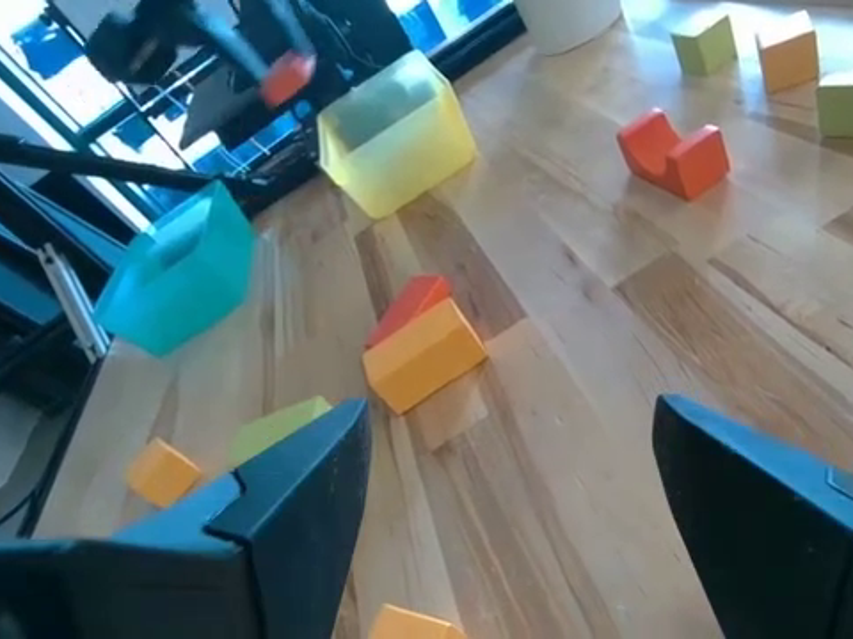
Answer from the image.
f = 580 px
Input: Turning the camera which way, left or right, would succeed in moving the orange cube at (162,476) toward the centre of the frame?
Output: Left.
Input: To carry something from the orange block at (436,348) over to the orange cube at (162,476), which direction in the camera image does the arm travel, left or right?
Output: Left.
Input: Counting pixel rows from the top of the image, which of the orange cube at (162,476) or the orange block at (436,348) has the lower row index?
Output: The orange block.
